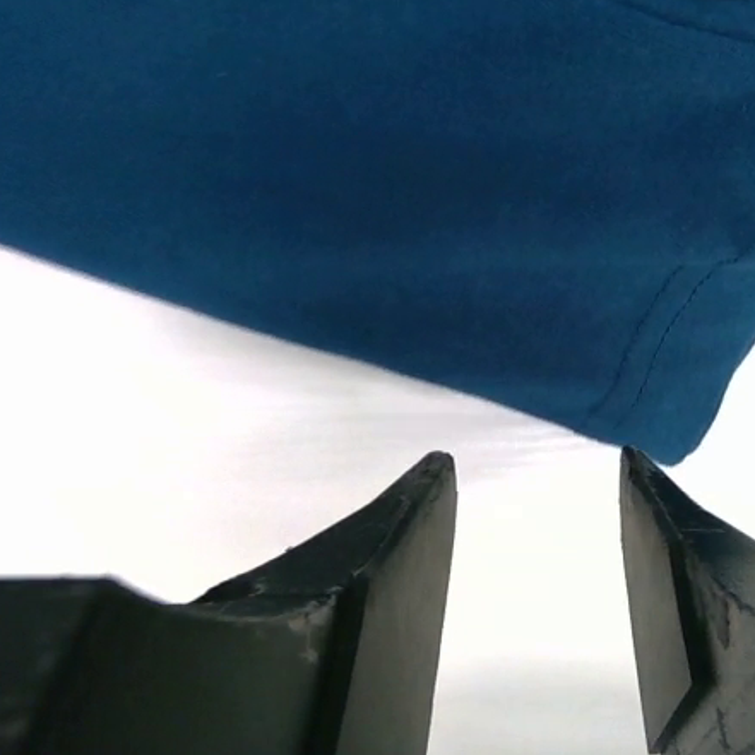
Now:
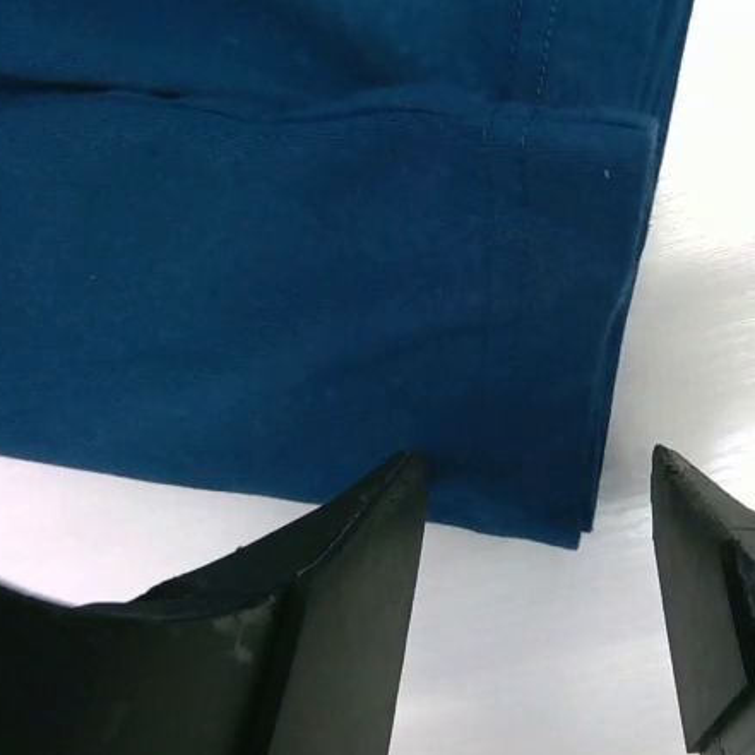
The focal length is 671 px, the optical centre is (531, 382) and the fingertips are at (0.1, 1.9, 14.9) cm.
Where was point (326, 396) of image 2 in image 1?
[478, 281]
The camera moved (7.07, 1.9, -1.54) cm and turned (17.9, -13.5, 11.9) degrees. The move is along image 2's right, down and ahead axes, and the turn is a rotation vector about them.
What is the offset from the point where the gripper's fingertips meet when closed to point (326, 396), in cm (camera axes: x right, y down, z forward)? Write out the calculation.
Match in image 1: (478, 281)
Lens distortion: small
With the camera's turn undone = (478, 281) rotated by (-17.9, 13.5, -11.9) degrees = (639, 488)
Shift in x = 639 - 326 = 313 px
Pixels from centre = 639 - 531 = 108 px
Depth = (focal length * move right - pixels from centre * move ahead) / shift = (671 * 7.07 - 108 * (-1.54)) / 313 = (4743.97 - (-166.32)) / 313 = 4910.29 / 313 = 15.7 cm
Right of the camera = (x - centre x) * depth / focal length = (326 - 531) * 15.7 / 671 = -4.8 cm
Down from the camera = (y - centre y) * depth / focal length = (396 - 382) * 15.7 / 671 = 0.3 cm
From the fingertips = (right, down, depth) - fingertips = (-4.8, 0.3, 15.7) - (0.1, 1.9, 14.9) = (-4.9, -1.6, 0.8) cm
Between the fingers? no
